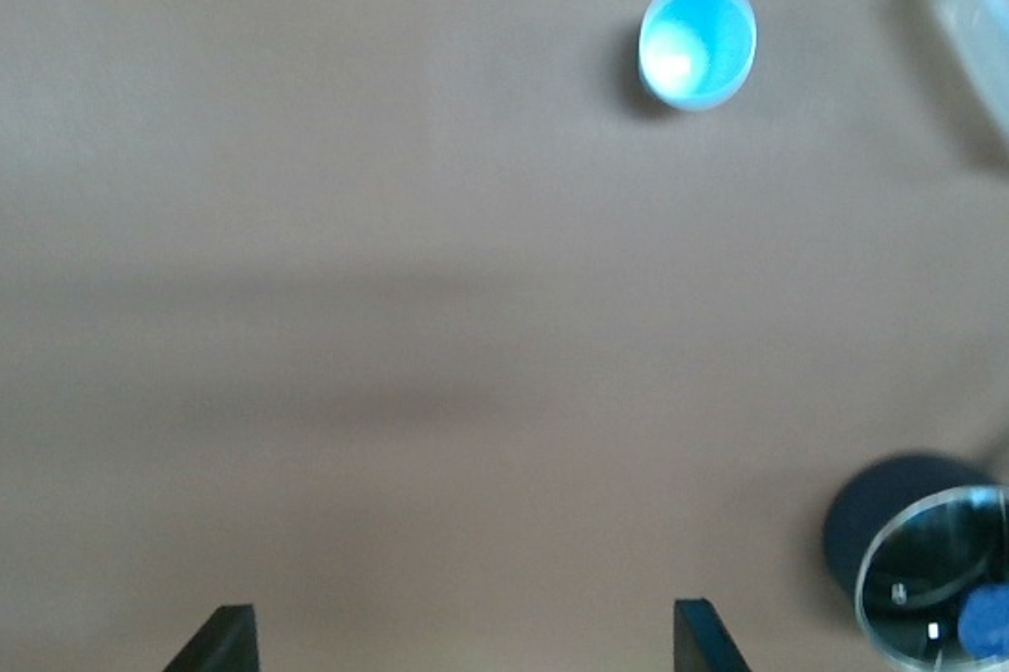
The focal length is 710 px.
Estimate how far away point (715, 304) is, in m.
0.589
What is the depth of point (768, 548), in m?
0.646
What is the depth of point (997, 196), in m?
0.557
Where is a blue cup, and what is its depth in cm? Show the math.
Position in the image: (696, 46)
Endpoints: (640, 42), (755, 42)
Apparent size = 755 − 640 = 115 px
True size ≈ 8.6 cm
Distance from the camera = focal length × true size / apparent size = 710 × 8.6 / 115 = 53.1 cm
